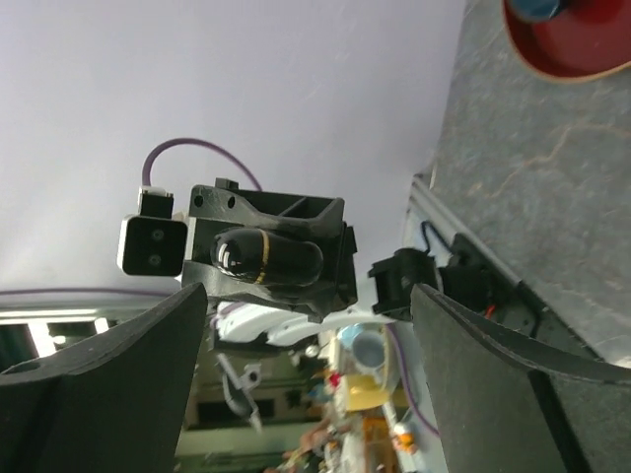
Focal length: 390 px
> How far does the surface at (534, 405) sit from the surface at (74, 350) in centimetres?
~9 cm
> How far into the scene is the surface at (275, 236), counting from the camera in centimetres?
About 16 cm from the camera.
> Quick one: the surface at (74, 350) or the surface at (414, 33), which is farther out from the camera?
The surface at (414, 33) is the farther one.
> Compared with the surface at (509, 378), is the surface at (204, 450) closer to the camera?
no
